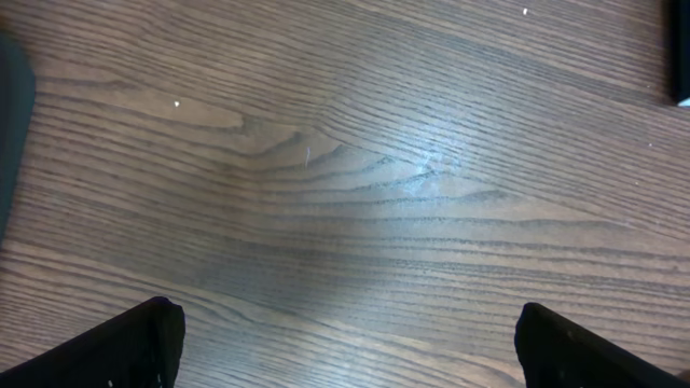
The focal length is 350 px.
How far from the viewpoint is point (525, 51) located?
9.27 inches

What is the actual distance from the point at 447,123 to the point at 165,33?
0.641 feet

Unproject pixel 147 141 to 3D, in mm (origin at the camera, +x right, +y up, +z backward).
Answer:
(-132, 35, -231)

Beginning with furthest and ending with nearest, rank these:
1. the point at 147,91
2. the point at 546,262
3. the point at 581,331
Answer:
the point at 546,262 → the point at 147,91 → the point at 581,331

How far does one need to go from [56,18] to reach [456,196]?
0.287m

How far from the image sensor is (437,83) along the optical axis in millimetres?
235

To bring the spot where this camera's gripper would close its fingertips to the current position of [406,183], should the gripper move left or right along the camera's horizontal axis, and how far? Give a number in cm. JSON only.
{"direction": "right", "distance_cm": 4.3}

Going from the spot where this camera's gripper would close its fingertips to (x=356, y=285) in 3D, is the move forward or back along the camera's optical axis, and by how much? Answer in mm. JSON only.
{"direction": "forward", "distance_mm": 149}

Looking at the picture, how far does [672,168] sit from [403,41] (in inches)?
8.30

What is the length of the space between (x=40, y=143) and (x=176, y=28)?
4.62 inches

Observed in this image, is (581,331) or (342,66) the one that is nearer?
(581,331)

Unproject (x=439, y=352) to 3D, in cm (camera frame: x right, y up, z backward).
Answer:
(6.7, -11.4, -25.1)

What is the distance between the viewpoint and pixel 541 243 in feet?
0.810

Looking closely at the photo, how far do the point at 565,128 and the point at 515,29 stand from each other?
0.076 metres

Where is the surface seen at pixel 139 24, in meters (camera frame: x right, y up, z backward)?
(-0.134, 0.111, -0.225)

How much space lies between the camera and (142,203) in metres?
0.234

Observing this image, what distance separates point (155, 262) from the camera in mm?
237

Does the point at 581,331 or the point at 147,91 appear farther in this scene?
the point at 147,91

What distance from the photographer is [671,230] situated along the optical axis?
0.250m

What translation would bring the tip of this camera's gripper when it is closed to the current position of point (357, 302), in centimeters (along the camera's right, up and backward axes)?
(0.9, -4.1, -15.0)

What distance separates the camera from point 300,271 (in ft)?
0.793

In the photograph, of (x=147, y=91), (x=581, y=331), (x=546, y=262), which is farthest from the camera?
(x=546, y=262)

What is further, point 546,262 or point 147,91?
point 546,262

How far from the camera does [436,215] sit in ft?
0.795

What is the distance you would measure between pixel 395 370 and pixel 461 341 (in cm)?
5.2

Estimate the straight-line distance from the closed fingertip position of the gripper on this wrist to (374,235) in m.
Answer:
0.148

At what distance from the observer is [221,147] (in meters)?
0.233
